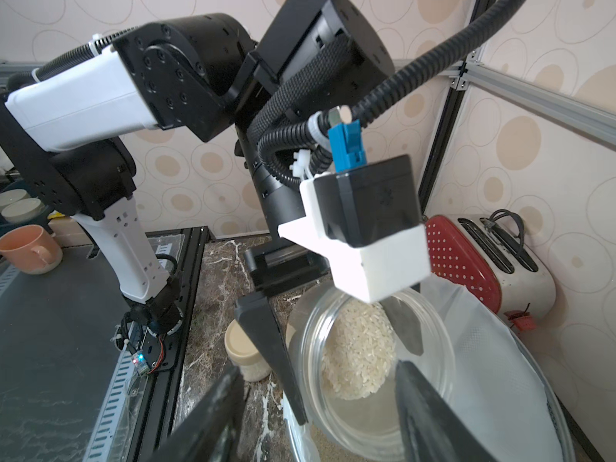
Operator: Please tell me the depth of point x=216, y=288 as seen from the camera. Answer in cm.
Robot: About 67.3 centimetres.
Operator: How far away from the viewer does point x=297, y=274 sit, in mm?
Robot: Estimated at 169 millimetres.
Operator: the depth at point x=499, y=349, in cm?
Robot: Point x=499, y=349 sits about 28.8 centimetres away.
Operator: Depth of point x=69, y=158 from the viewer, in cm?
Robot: The camera is 30.5 centimetres from point x=69, y=158.
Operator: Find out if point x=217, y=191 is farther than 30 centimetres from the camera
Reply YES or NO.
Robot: YES
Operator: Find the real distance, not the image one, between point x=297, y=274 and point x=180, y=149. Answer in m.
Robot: That's roughly 0.637 metres.
